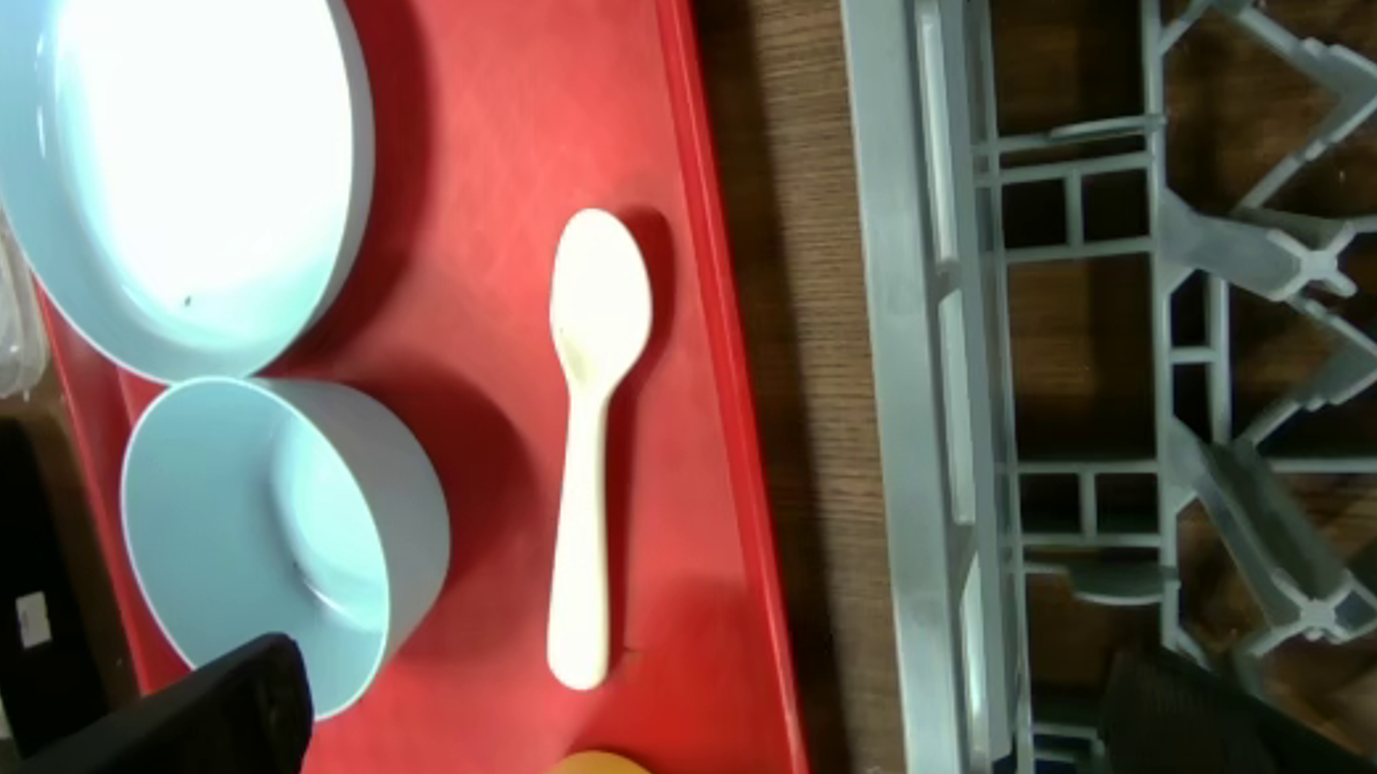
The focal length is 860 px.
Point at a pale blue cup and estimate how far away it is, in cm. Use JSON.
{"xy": [281, 495], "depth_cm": 32.5}
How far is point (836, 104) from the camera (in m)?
0.228
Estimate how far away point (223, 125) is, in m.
0.307
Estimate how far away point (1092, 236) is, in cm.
20.2
